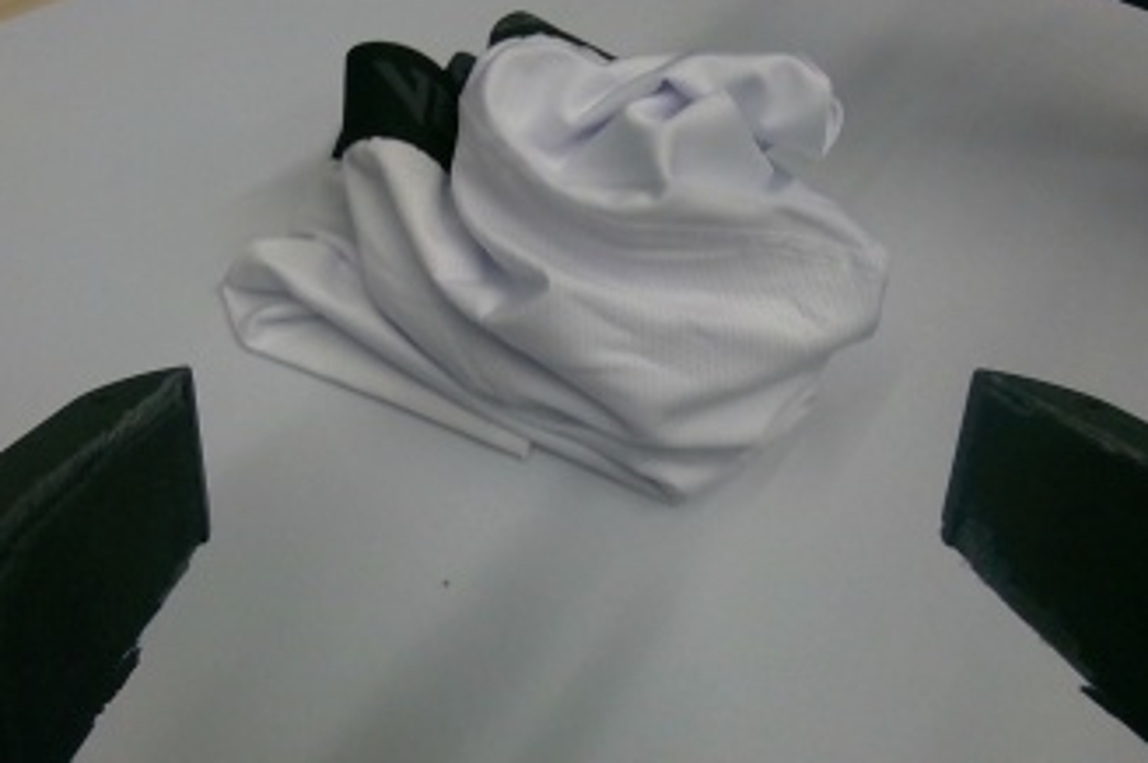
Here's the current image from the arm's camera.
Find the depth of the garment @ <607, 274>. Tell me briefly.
I'd estimate 8.5 inches.
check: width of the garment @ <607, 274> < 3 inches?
No
